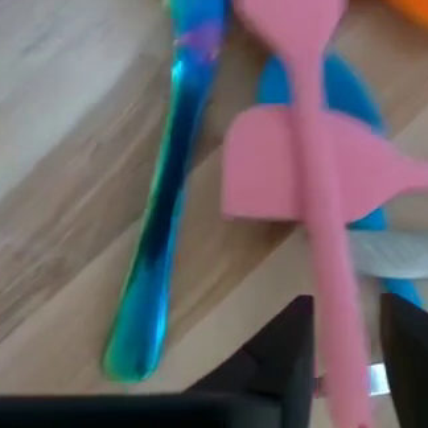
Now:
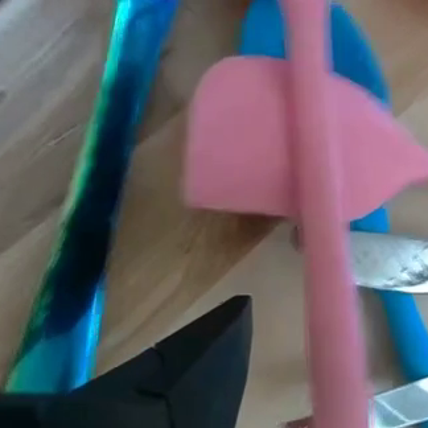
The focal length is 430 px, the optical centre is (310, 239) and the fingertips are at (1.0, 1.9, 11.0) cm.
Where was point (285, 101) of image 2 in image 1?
[292, 136]
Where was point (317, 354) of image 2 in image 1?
[326, 330]
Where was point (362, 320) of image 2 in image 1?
[363, 302]
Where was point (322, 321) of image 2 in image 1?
[328, 305]
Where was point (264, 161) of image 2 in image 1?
[280, 182]
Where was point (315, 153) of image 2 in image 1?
[317, 173]
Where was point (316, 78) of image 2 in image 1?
[313, 118]
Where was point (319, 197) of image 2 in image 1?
[322, 205]
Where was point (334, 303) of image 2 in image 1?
[337, 290]
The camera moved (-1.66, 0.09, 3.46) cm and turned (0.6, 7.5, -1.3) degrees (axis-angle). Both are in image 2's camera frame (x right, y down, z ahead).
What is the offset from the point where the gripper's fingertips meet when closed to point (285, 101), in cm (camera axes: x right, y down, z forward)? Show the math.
Same point in image 1: (292, 136)
Lens distortion: small
Corrected for the turn = (292, 136) rotated by (-0.6, -7.5, 1.3) degrees = (237, 138)
Shift in x = 237 - 285 = -48 px
Pixels from centre = 237 - 310 = -73 px
Depth = (focal length × move right - pixels from centre × move ahead) / shift = (430 × (-1.66) - (-73) × 3.46) / (-48) = (-713.8 - (-252.58)) / (-48) = -461.22 / (-48) = 9.6 cm
Right of the camera = (x - centre x) × depth / focal length = (285 - 310) × 9.6 / 430 = -0.6 cm
Down from the camera = (y - centre y) × depth / focal length = (101 - 239) × 9.6 / 430 = -3.1 cm
Offset = (right, down, depth) - fingertips = (-0.6, -3.1, 9.6) - (1.0, 1.9, 11.0) = (-1.6, -5.0, -1.4) cm
If I closed now, would that point be between the fingertips? no
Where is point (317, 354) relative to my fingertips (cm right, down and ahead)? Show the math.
Same point in image 1: (326, 330)
Lens distortion: small
Corrected for the turn = (326, 330) rotated by (-0.6, -7.5, 1.3) degrees = (267, 335)
Shift in x = 267 - 317 = -50 px
Pixels from centre = 267 - 310 = -43 px
Depth = (focal length × move right - pixels from centre × move ahead) / shift = (430 × (-1.66) - (-43) × 3.46) / (-50) = (-713.8 - (-148.78)) / (-50) = -565.02 / (-50) = 11.3 cm
Right of the camera = (x - centre x) × depth / focal length = (317 - 310) × 11.3 / 430 = 0.2 cm
Down from the camera = (y - centre y) × depth / focal length = (354 - 239) × 11.3 / 430 = 3.0 cm
Offset = (right, down, depth) - fingertips = (0.2, 3.0, 11.3) - (1.0, 1.9, 11.0) = (-0.8, 1.1, 0.3) cm
If I closed now, would that point be between the fingertips? maybe
